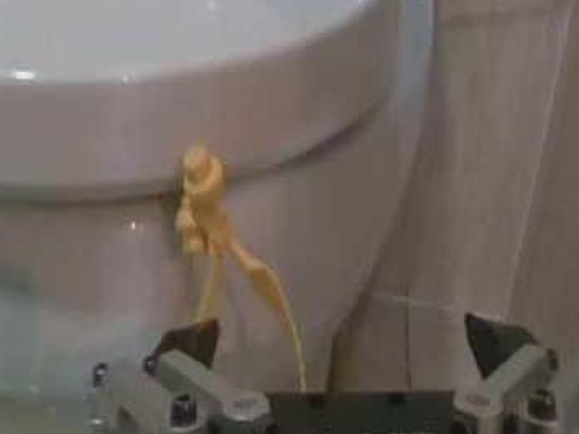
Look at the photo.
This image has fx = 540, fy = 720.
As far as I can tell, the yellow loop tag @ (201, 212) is 229 millimeters from the camera.
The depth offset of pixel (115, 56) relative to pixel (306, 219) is -77 millimeters.
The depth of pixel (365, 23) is 299 millimeters.
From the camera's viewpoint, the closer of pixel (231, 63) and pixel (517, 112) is pixel (231, 63).
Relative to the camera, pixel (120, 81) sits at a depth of 205 millimeters.
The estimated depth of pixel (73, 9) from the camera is 255 millimeters.
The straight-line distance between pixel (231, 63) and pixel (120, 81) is 48 millimeters.
